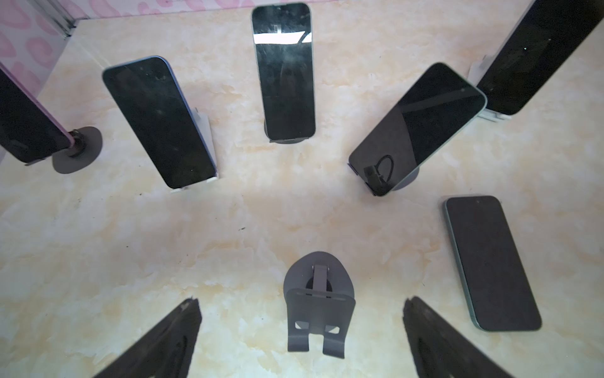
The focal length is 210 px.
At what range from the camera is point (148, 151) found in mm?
271

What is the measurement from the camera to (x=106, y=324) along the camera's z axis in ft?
0.856

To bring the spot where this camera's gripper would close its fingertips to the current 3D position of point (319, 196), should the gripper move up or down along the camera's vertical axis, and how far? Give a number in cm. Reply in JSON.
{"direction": "up", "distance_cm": 4.2}

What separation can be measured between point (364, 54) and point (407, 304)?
1.405 ft

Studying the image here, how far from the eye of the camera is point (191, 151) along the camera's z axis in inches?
11.09

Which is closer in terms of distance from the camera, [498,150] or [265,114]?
[265,114]

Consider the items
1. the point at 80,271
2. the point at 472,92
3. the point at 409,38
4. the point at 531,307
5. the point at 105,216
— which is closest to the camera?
the point at 472,92

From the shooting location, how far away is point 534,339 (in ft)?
0.768

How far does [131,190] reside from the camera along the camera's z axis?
32.6cm

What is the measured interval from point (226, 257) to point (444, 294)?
274 mm

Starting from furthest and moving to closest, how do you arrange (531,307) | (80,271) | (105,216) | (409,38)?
(409,38), (105,216), (80,271), (531,307)

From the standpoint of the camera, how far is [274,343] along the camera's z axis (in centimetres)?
24.5

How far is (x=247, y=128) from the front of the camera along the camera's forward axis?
355mm

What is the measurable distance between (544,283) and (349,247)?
0.762 ft

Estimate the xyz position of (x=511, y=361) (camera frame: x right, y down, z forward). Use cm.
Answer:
(22.9, 17.4, 22.8)

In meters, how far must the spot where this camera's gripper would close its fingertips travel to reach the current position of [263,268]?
0.191

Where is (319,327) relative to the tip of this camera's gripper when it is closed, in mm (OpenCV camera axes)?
(19, 75, 111)

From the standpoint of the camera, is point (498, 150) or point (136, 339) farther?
point (498, 150)

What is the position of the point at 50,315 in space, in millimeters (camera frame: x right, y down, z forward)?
(-318, 149, 268)

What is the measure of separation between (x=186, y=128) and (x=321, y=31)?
1.114ft

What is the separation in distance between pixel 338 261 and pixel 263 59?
25.6 cm

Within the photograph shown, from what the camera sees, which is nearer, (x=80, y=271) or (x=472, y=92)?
(x=472, y=92)

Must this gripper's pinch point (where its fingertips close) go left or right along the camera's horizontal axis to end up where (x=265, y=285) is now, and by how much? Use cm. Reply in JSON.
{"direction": "left", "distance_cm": 4.3}

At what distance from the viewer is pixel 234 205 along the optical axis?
0.307 meters

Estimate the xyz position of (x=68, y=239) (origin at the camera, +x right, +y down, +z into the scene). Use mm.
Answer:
(-333, 66, 303)

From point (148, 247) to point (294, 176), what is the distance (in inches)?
8.81

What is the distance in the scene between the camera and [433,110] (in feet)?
0.775
